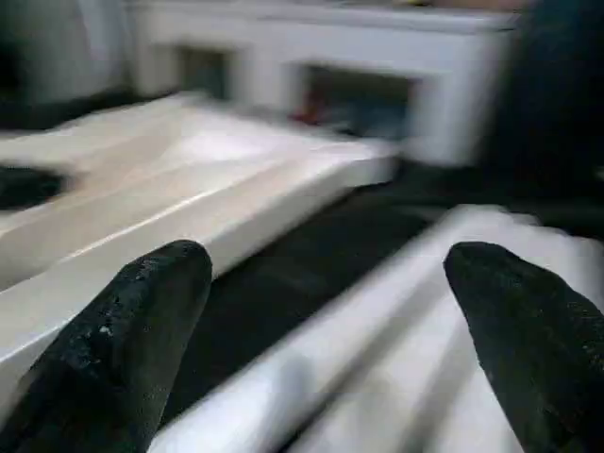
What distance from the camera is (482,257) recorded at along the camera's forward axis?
8.8 cm

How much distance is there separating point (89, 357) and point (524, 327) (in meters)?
0.08

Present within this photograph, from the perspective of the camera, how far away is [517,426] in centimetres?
7.4

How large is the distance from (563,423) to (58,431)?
0.08m

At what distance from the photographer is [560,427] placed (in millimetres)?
63

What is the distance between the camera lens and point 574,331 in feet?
0.21

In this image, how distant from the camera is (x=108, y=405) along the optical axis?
6.1 cm

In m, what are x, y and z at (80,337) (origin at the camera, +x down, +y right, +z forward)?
(0.018, -0.036, 0.061)

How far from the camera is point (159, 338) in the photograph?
7.6 cm

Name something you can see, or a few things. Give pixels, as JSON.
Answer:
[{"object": "leg", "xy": [311, 349]}]

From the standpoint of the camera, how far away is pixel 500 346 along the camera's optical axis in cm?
7.9

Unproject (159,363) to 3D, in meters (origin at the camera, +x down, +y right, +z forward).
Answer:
(0.027, -0.029, 0.076)

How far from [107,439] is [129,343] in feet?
0.05

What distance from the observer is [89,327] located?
64 mm
